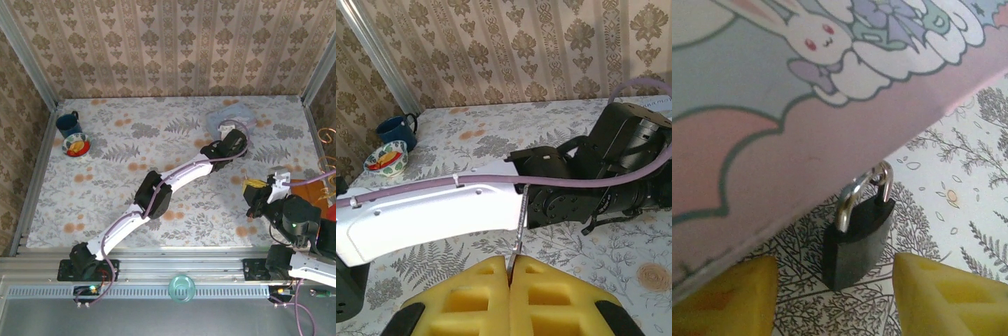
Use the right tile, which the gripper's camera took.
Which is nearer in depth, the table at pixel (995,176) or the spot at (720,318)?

the spot at (720,318)

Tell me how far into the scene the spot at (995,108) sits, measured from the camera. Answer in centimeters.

23.9cm

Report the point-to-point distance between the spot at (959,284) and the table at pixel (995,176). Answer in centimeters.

15.3cm

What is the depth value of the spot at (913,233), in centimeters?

14.2cm

